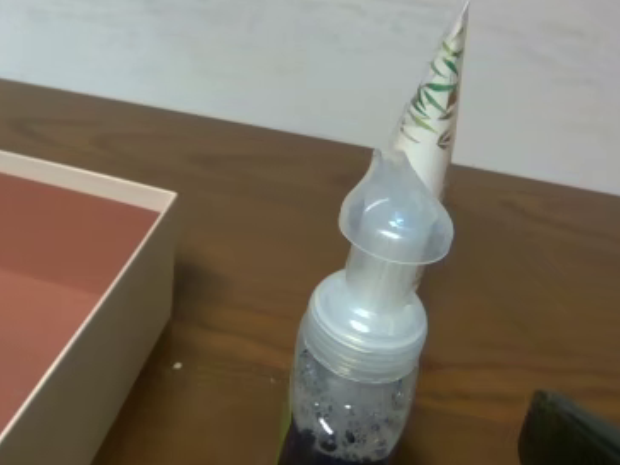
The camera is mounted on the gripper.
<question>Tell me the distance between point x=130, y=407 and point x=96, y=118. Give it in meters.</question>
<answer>Measured point to point, point x=130, y=407 and point x=96, y=118 are 0.373 m apart.</answer>
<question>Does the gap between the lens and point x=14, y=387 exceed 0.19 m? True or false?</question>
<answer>True</answer>
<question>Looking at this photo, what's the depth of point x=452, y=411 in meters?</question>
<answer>Point x=452, y=411 appears at a camera distance of 0.332 m.</answer>
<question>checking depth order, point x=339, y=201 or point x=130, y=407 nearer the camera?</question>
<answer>Depth-wise, of point x=339, y=201 and point x=130, y=407, the nearer is point x=130, y=407.</answer>
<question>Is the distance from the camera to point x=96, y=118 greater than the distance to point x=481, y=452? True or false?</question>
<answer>True</answer>
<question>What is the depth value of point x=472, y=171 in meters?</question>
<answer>The distance from the camera to point x=472, y=171 comes out to 0.613 m.</answer>
